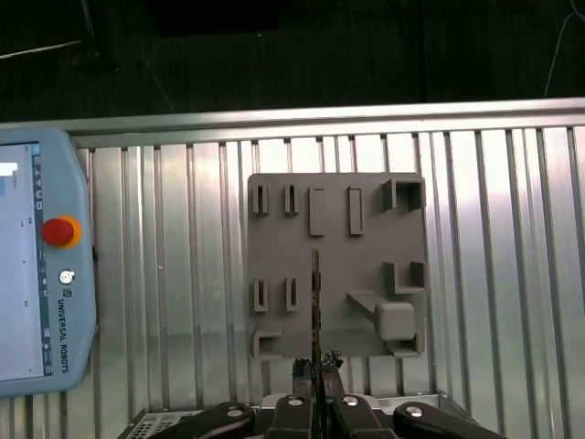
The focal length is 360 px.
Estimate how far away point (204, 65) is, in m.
1.250
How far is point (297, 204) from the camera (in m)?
0.410
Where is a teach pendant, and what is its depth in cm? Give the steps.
Position in the image: (37, 275)
Edges: (48, 128), (48, 391)
Size in pixels = 391 - 128 = 263 px
Physical size ≈ 29.0 cm
Distance = focal length · physical size / size in pixels = 360 · 29.0 / 263 = 39.7 cm
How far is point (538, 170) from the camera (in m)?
0.449
